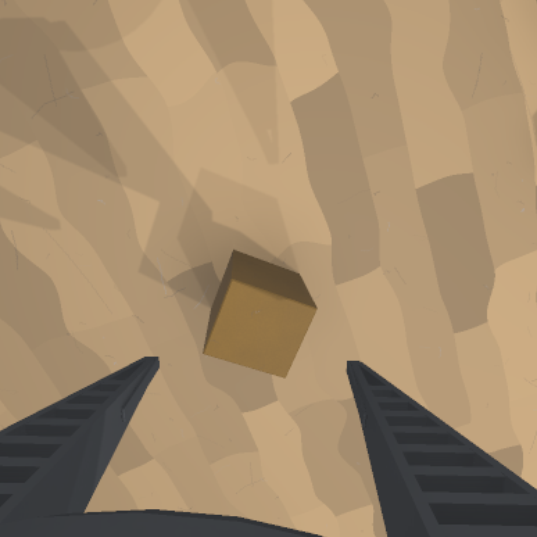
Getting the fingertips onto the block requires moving 0.0 cm to the right, 0.7 cm up and 2.8 cm forward.
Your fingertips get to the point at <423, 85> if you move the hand 7.8 cm to the right, 10.3 cm up and 8.6 cm forward.
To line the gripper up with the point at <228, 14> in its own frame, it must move 12.8 cm up.
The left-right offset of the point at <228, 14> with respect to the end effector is 1.4 cm to the left.
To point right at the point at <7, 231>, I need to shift 12.2 cm to the left and 3.6 cm up.
